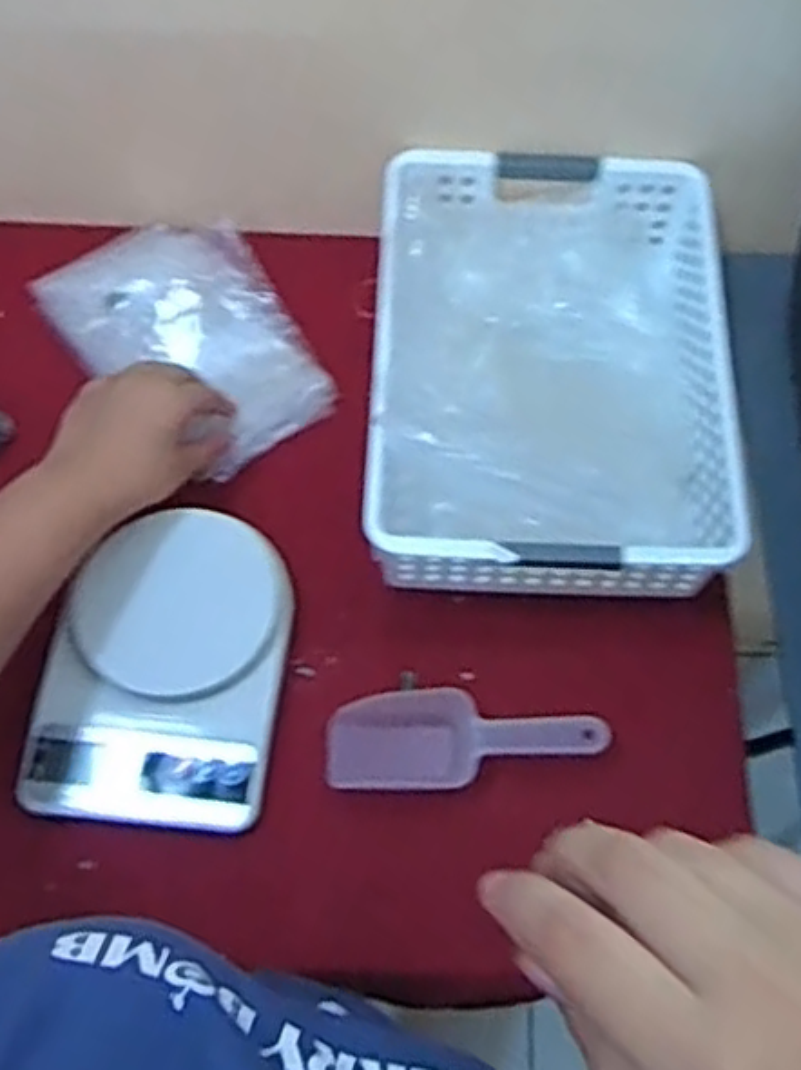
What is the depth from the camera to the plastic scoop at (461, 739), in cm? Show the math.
Edges: (325, 739), (612, 739)
Actual size parallel to the image plane ≈ 16.0 cm
Size in pixels = 612 − 325 = 287 px
Focal length ≈ 1050 px
Distance from the camera = focal length × actual size ÷ size in pixels = 1050 × 16.0 ÷ 287 = 58.5 cm
